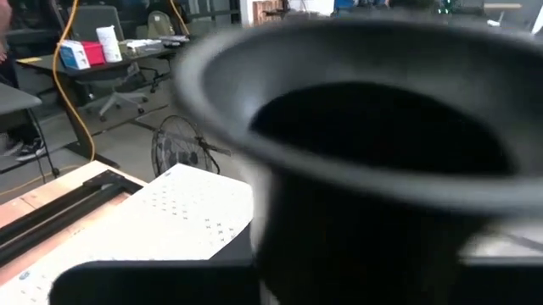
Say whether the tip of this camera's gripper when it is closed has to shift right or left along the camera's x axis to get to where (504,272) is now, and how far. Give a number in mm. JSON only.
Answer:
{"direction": "right", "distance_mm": 19}

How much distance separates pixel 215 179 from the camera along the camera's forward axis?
362 mm

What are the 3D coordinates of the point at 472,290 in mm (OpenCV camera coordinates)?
(27, 19, 37)

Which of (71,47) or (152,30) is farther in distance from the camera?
(152,30)

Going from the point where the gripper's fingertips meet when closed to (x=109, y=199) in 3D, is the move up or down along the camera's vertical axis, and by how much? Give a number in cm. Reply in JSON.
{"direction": "down", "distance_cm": 7.8}

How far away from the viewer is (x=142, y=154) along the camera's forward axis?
7.921ft

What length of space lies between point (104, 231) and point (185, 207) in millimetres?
85

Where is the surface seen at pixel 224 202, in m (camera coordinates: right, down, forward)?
(-0.062, 0.058, 0.323)

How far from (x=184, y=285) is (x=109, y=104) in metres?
3.65

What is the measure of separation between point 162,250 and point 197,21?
17.062 ft

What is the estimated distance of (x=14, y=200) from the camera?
0.58 meters

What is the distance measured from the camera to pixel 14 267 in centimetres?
43.6

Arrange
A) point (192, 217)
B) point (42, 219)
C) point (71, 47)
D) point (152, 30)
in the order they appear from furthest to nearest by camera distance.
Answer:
1. point (152, 30)
2. point (71, 47)
3. point (42, 219)
4. point (192, 217)

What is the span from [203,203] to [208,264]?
304 mm

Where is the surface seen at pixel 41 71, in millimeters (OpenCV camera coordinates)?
(-1726, -601, 1980)

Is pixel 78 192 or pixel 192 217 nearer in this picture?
pixel 192 217

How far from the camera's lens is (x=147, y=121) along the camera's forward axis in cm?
299.3

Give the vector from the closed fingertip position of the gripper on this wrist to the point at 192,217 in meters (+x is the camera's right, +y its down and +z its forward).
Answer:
(-0.105, 0.053, 0.196)

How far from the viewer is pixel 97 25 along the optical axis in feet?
6.94

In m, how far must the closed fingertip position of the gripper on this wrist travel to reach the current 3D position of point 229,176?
2.11

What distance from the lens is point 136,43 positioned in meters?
2.53

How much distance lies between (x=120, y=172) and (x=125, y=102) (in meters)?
3.20

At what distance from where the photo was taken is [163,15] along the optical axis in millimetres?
3626

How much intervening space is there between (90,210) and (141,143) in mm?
2266

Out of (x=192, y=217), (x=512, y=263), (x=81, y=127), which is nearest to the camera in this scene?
(x=512, y=263)

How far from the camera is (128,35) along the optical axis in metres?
2.97
